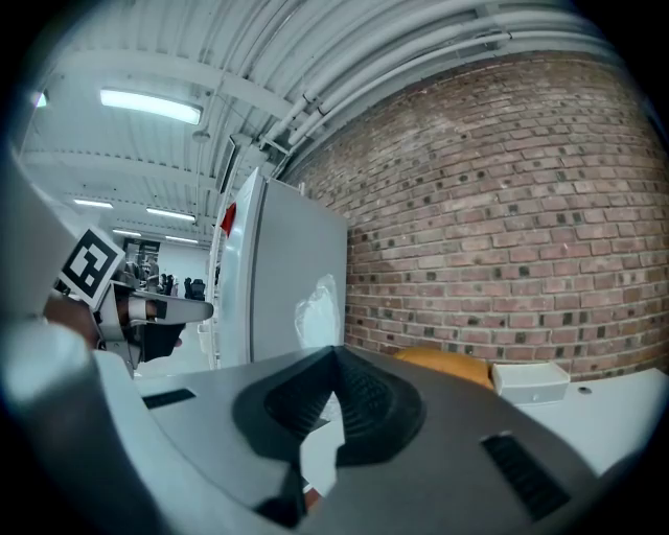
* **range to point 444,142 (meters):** 0.580
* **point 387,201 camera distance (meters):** 0.806
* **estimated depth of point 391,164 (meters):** 0.803
